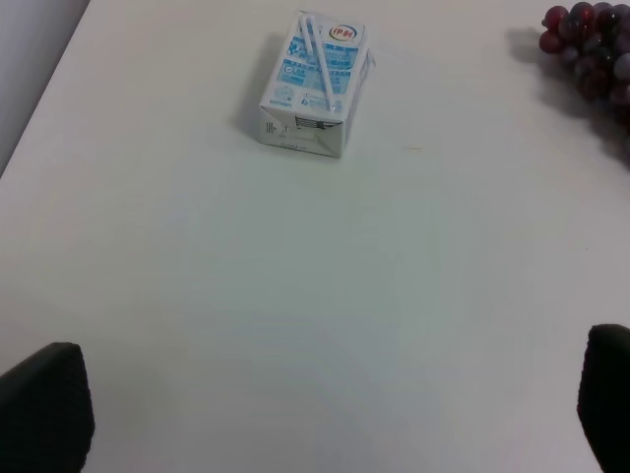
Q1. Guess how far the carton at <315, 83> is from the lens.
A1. Around 43.4 cm.

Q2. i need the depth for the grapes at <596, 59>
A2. 45.1 cm, roughly.

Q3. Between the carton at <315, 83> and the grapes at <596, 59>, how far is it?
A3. It's about 21.0 cm.

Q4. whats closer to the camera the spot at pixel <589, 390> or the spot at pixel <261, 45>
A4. The spot at pixel <589, 390>, I think.

